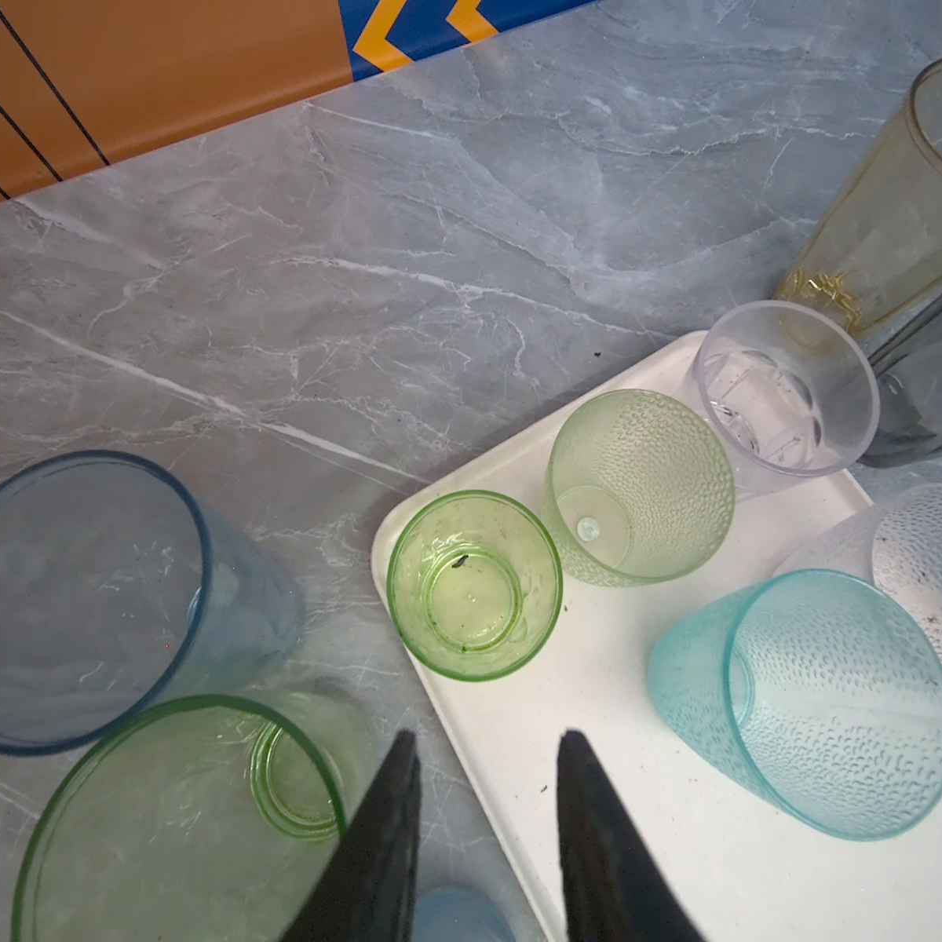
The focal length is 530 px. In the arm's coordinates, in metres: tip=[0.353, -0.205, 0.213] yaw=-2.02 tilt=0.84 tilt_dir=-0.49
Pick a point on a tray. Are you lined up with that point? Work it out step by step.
Tray: at (816, 881)
Where the gripper would land, going straight down: (470, 711)
Error right in the picture ~ 0.172 m
Error up in the picture ~ -0.074 m
Picture right, in the arm's axes = (cos(yaw), sin(yaw)) = (cos(-2.02), sin(-2.02)) = (-0.434, -0.901)
Picture up, in the arm's axes = (-sin(yaw), cos(yaw)) = (0.901, -0.434)
Move = error right * picture right + error up * picture up = 0.172 * (-0.434, -0.901) + (-0.074) * (0.901, -0.434) = (-0.141, -0.123) m
Goal = tip + move = (0.353, -0.205) + (-0.141, -0.123) = (0.212, -0.328) m
Length of the move = sqrt((-0.141)**2 + (-0.123)**2) = 0.187 m
Lined up (within 0.02 m)? 0.187 >= 0.02, so no
